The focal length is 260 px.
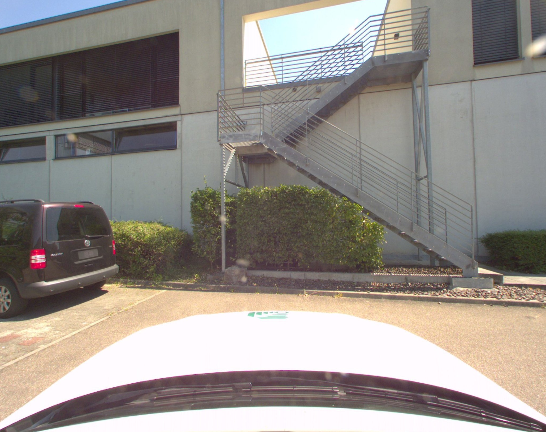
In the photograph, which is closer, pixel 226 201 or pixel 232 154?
pixel 226 201

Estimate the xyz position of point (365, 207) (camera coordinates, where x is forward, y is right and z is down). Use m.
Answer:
(5.39, 1.90, -0.18)

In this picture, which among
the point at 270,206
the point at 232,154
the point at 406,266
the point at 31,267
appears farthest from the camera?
the point at 232,154

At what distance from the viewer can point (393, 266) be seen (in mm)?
6038

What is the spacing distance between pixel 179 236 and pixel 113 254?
168 cm

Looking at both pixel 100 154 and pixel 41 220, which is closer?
pixel 41 220

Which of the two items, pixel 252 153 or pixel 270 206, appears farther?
pixel 252 153

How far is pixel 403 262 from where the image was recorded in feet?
22.0

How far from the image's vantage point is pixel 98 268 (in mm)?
4692

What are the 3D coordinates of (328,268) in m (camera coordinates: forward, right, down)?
(6.05, 1.29, 1.21)

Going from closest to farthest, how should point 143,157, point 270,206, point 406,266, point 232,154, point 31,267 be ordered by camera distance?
point 31,267
point 270,206
point 406,266
point 232,154
point 143,157

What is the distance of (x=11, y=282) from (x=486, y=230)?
10232 mm

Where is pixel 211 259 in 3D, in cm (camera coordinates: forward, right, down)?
(728, -175, 123)

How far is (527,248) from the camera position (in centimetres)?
572

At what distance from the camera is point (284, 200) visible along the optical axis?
5.61 metres

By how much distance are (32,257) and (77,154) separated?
829 centimetres

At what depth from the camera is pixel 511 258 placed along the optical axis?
6209 millimetres

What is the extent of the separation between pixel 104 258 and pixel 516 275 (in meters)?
8.29

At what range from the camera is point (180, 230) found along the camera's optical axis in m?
7.85

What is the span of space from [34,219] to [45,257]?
63 centimetres

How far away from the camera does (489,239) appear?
6.50 m

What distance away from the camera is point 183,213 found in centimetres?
865

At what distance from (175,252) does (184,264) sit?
0.49 metres
